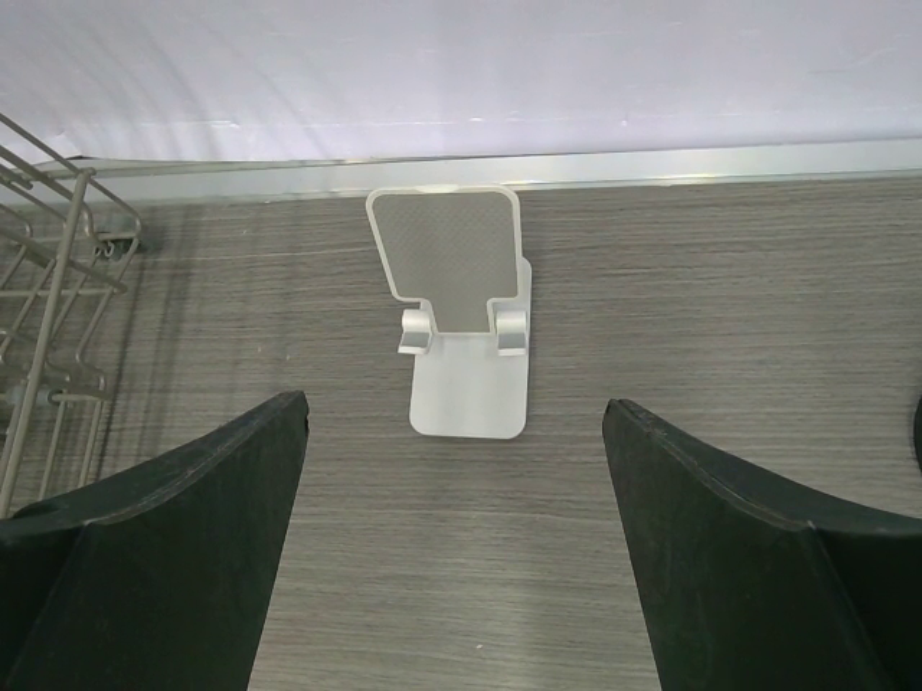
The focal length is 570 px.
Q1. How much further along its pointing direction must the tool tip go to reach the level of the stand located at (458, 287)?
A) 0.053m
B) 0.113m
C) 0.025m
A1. B)

